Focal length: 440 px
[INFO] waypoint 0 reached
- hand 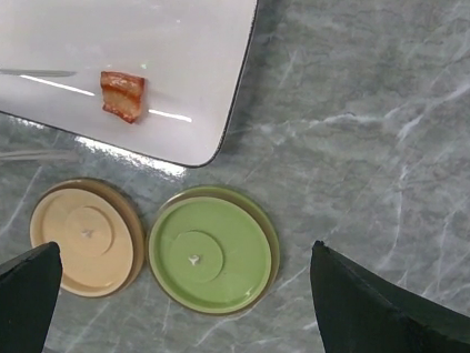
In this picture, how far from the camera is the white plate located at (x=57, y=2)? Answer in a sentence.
In camera coordinates, the white plate located at (x=57, y=2) has a depth of 13.4in.

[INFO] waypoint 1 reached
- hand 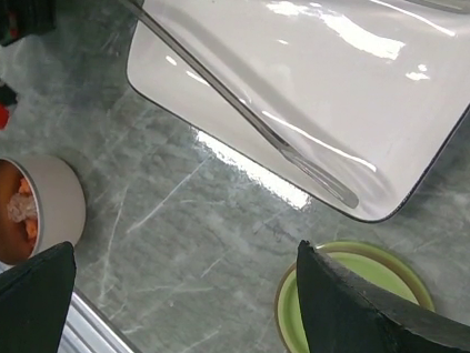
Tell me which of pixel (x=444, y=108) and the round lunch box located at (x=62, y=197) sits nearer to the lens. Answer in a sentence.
Between pixel (x=444, y=108) and the round lunch box located at (x=62, y=197), the lens is nearest to pixel (x=444, y=108).

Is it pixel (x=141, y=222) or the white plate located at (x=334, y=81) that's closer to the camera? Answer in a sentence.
Of the white plate located at (x=334, y=81) and pixel (x=141, y=222), the one nearer the lens is the white plate located at (x=334, y=81).

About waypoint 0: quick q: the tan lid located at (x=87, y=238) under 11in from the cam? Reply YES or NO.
NO.

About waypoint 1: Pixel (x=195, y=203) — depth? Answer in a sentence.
Pixel (x=195, y=203) sits 15.3in from the camera.

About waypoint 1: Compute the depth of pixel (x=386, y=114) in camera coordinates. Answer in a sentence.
Relative to the camera, pixel (x=386, y=114) sits at a depth of 11.2in.

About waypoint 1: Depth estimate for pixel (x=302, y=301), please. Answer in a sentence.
Pixel (x=302, y=301) lies at roughly 5.4in from the camera.

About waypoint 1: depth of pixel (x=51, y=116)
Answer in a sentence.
Seen from the camera, pixel (x=51, y=116) lies at a depth of 18.5in.

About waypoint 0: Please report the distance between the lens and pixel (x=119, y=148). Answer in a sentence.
The depth of pixel (x=119, y=148) is 13.3in.

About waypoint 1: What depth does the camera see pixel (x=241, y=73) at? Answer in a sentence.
Seen from the camera, pixel (x=241, y=73) lies at a depth of 13.2in.

